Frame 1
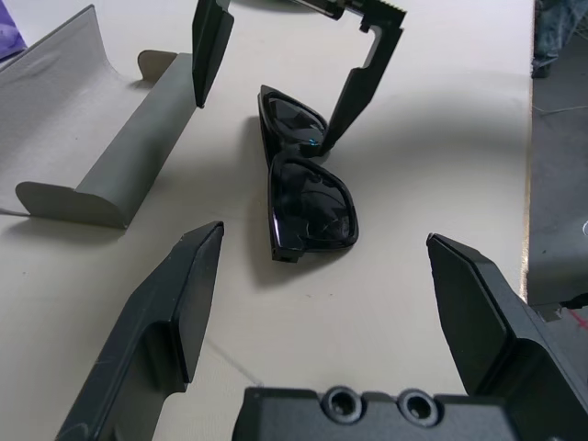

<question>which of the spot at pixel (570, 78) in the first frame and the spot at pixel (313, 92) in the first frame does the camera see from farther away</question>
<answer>spot at pixel (570, 78) in the first frame</answer>
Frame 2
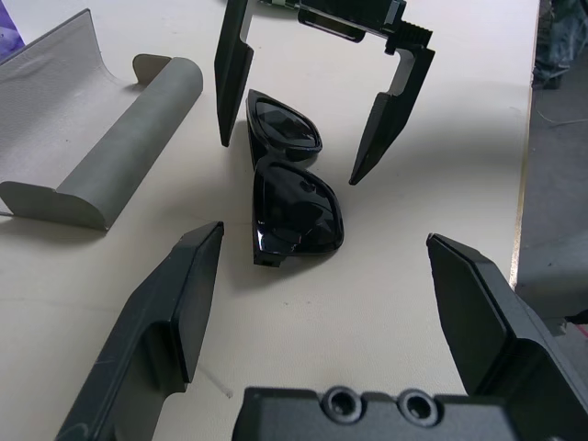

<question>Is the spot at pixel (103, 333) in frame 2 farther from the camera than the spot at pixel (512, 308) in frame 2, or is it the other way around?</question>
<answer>spot at pixel (103, 333) in frame 2</answer>
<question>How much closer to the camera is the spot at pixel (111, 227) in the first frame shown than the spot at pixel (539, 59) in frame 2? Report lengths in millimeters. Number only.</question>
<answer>1488</answer>
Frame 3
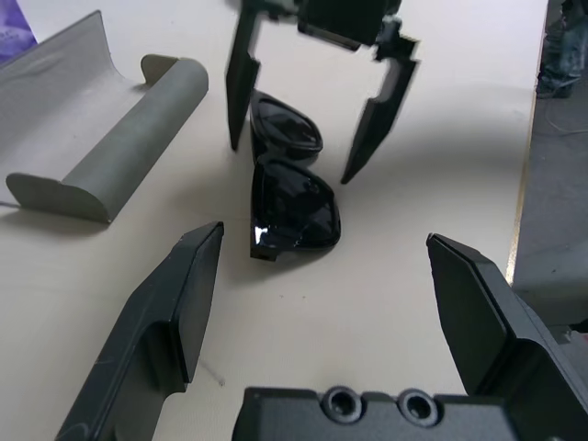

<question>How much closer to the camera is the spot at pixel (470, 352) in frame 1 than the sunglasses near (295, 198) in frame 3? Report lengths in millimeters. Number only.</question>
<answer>115</answer>
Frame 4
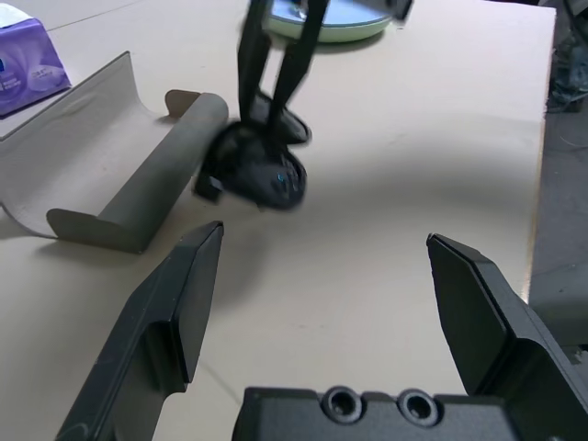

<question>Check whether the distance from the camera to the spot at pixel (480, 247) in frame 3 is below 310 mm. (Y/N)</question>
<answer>Y</answer>
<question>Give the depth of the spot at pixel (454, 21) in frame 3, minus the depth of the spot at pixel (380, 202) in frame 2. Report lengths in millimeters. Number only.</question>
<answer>202</answer>
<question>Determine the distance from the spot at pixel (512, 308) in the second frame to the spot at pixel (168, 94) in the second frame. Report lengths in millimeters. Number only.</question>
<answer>248</answer>
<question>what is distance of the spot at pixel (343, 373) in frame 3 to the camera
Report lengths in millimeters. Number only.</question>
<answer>160</answer>
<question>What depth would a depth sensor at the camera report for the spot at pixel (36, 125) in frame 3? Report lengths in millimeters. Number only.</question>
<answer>244</answer>
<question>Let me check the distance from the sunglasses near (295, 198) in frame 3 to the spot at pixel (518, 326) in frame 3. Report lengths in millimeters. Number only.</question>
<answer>142</answer>
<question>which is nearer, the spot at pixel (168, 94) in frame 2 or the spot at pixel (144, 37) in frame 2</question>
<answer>spot at pixel (168, 94) in frame 2</answer>
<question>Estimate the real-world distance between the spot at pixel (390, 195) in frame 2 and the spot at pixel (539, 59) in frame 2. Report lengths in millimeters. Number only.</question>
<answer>1987</answer>
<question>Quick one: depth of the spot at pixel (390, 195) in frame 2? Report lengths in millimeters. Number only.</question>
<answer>234</answer>
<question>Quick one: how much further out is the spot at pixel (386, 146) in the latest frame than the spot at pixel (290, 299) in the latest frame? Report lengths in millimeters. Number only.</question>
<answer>104</answer>
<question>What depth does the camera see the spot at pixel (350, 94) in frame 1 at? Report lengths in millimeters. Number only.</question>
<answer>202</answer>
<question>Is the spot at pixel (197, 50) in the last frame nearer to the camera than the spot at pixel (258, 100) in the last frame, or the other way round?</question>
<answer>spot at pixel (258, 100) in the last frame</answer>
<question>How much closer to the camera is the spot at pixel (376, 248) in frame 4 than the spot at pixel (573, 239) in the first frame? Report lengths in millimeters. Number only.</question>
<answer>249</answer>
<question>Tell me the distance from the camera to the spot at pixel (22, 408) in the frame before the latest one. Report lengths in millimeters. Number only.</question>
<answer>145</answer>
